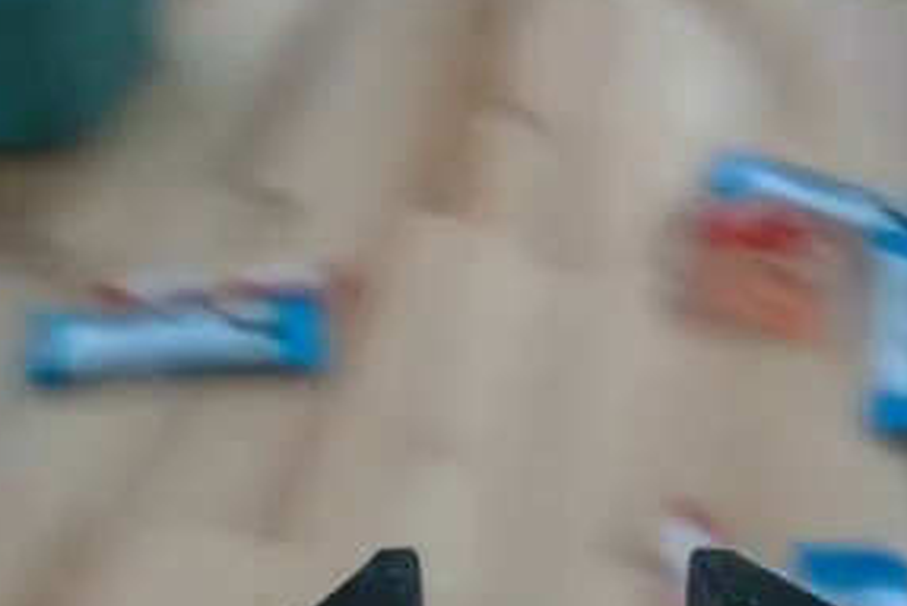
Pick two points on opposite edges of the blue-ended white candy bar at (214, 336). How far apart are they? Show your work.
Physical size ≈ 9.7 cm
Opposite edges: (25, 347), (326, 331)
Size in pixels = √((326 − 25)² + (347 − 331)²) = 301 px
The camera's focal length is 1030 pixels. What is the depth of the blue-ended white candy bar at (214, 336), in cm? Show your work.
Distance = focal length × physical size / size in pixels = 1030 × 9.7 / 301 = 33.2 cm
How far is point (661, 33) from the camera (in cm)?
49.4
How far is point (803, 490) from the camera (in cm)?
30.8
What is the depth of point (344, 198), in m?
0.402
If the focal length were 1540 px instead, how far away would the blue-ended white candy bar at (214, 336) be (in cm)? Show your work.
Distance = focal length × physical size / size in pixels = 1540 × 9.7 / 301 = 49.6 cm
